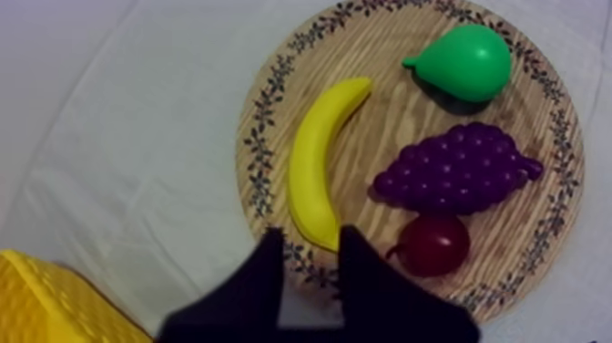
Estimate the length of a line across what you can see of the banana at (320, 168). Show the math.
Physical span ~ 13.4 cm
Edges: (306, 239), (338, 82)
Apparent span = sqrt((338 - 306)**2 + (239 - 82)**2) = 160 px
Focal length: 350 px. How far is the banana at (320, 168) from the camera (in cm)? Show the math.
Depth = focal length * physical span / apparent span = 350 * 13.4 / 160 = 29.3 cm
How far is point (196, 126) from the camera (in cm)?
35.1
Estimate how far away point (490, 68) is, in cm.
24.6
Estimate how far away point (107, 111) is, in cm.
38.3
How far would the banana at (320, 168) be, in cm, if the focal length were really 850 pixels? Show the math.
Depth = focal length * physical span / apparent span = 850 * 13.4 / 160 = 71.2 cm
